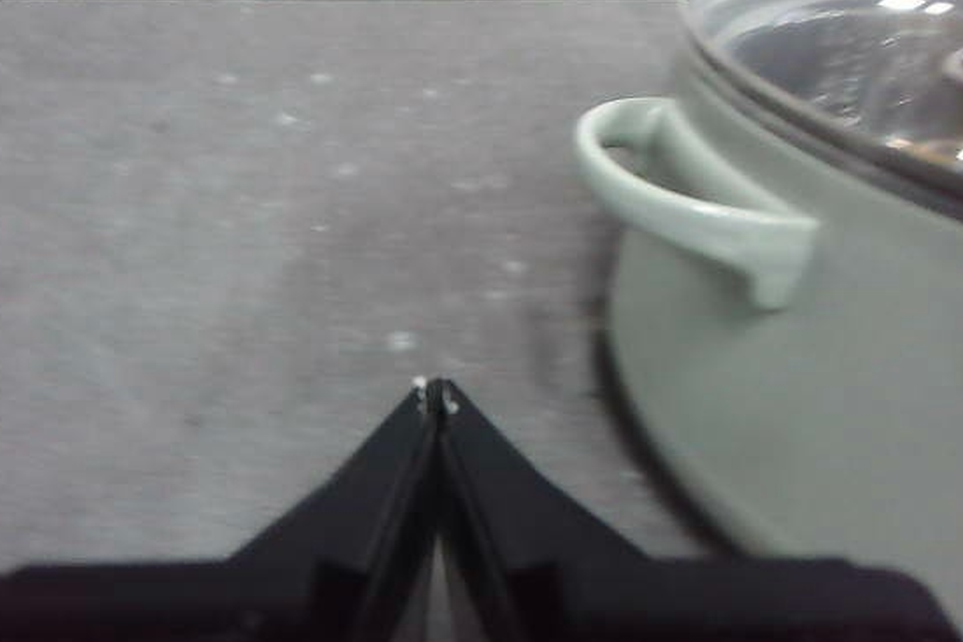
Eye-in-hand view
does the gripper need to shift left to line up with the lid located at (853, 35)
no
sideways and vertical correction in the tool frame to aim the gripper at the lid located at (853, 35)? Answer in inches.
6.3 in right and 1.6 in up.
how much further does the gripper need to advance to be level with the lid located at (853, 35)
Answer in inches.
8.0 in forward.
